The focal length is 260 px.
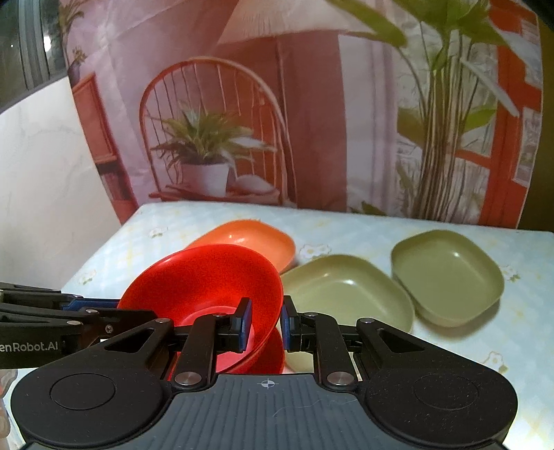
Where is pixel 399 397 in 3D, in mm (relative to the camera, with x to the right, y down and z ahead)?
(31, 36, 46)

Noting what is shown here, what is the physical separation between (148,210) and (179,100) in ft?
0.88

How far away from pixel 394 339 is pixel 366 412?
0.124 feet

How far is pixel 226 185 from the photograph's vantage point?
595mm

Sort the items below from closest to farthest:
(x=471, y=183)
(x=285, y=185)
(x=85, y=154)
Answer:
(x=471, y=183) < (x=285, y=185) < (x=85, y=154)

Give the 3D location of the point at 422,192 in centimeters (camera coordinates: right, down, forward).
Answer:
(29.6, -9.4, 42.2)

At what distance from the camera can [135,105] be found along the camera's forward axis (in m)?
0.54

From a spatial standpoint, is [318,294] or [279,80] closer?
[318,294]

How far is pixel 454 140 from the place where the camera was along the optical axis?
33.2 centimetres

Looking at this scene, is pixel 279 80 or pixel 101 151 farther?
pixel 101 151

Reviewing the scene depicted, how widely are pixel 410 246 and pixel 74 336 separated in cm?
36.1

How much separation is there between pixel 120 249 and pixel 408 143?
0.58 m

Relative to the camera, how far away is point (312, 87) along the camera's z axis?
390mm

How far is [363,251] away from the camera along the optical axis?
1.165 feet

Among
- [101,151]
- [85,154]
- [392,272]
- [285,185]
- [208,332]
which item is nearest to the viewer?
[208,332]

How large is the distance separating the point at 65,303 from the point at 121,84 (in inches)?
25.38

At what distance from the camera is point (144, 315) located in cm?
13.6

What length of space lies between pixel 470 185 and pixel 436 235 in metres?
0.17

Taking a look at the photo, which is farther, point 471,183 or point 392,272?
point 471,183

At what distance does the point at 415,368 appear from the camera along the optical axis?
56 millimetres

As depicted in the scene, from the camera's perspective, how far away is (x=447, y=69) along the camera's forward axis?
0.27 m

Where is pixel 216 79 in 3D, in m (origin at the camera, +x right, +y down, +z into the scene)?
(-0.099, -0.326, 0.440)

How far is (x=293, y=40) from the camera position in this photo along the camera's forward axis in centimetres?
34.2
